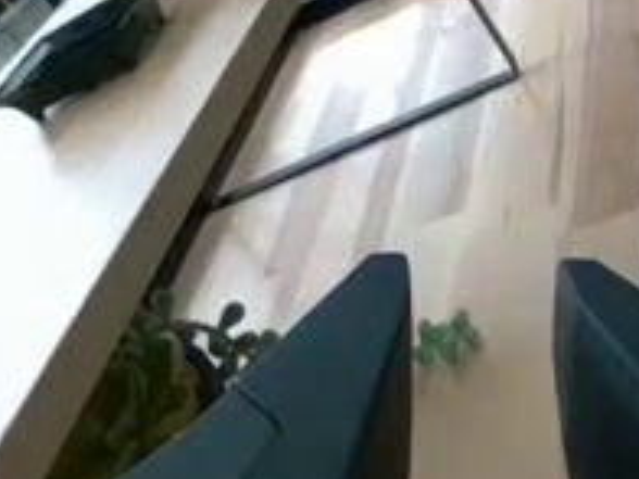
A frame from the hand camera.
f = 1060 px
| the surface at (347, 203) camera distance | 23.0 in. |
| the surface at (226, 268) z-depth | 24.1 in. |
| the surface at (399, 389) depth from viewpoint | 3.4 in. |
| distance the surface at (282, 392) to the surface at (347, 203) | 20.1 in. |
| camera-to-surface at (11, 320) distance | 9.9 in. |
| the surface at (282, 392) camera distance | 3.0 in. |
